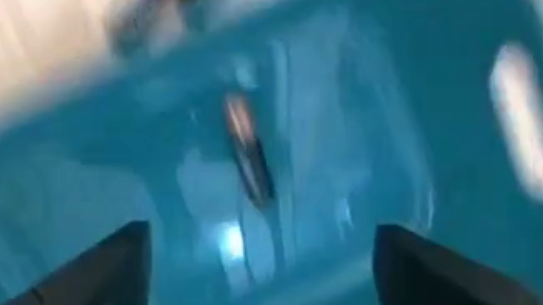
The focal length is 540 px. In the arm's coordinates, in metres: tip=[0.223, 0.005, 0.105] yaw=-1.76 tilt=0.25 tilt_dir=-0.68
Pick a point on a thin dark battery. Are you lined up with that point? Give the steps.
Thin dark battery: pixel (247, 149)
Going straight down, the gripper lands at: (212, 158)
Gap right in the picture ≈ 0.014 m
Gap up in the picture ≈ 0.004 m
Picture right, in the arm's axes = (cos(yaw), sin(yaw)) = (cos(-1.76), sin(-1.76)) = (-0.188, -0.982)
Picture up, in the arm's axes = (-sin(yaw), cos(yaw)) = (0.982, -0.188)
Move = gap right × picture right + gap up × picture up = 0.014 × (-0.188, -0.982) + 0.004 × (0.982, -0.188) = (0.001, -0.014) m
New position = tip + move = (0.223, 0.005) + (0.001, -0.014) = (0.224, -0.009) m
Distance to move = √(0.001² + (-0.014)²) = 0.014 m
Lined up (within 0.02 m)? 0.014 < 0.02, so yes
